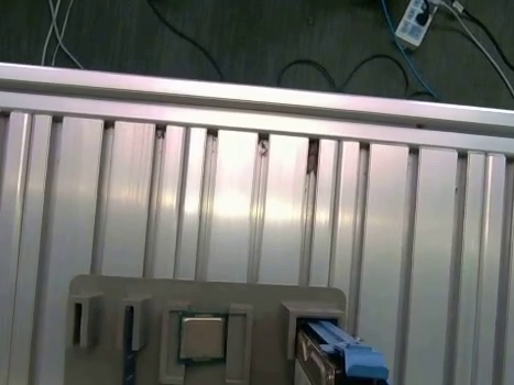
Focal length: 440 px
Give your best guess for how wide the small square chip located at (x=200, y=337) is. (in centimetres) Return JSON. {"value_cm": 3.1}
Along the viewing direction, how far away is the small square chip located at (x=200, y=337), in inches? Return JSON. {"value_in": 12.5}
